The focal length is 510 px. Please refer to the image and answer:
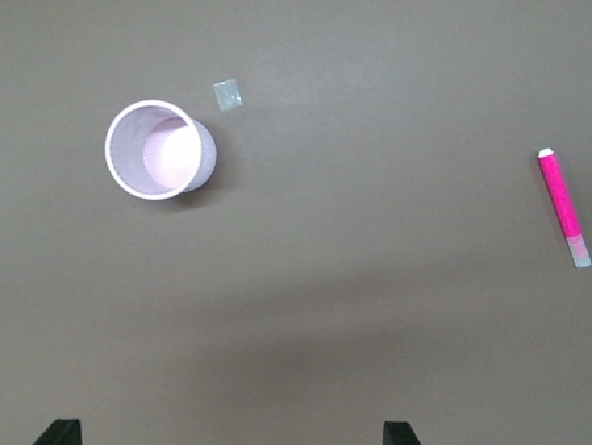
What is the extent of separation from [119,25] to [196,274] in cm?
27.7

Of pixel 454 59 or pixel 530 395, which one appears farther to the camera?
pixel 530 395

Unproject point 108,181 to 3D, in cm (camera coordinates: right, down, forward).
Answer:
(-20.6, -4.5, 55.0)

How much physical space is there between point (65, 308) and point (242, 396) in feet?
0.749

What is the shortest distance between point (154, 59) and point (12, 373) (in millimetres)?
399

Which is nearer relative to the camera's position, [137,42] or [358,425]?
[137,42]

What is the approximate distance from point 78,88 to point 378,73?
31.8cm

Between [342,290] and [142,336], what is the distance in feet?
0.765

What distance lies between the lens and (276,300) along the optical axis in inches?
22.20

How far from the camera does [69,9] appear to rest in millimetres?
529

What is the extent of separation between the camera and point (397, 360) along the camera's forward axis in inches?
22.45

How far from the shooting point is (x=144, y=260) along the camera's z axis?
1.837 ft

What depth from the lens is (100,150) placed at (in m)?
0.546

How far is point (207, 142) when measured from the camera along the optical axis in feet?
1.658

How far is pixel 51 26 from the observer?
0.530m

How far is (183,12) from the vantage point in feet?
1.734

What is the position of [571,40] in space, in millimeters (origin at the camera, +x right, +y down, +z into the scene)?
(275, -182, 530)

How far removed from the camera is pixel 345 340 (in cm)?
56.8

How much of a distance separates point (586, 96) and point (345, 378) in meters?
0.388

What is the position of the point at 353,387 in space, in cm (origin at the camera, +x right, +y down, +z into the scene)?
(6.4, 18.7, 57.5)
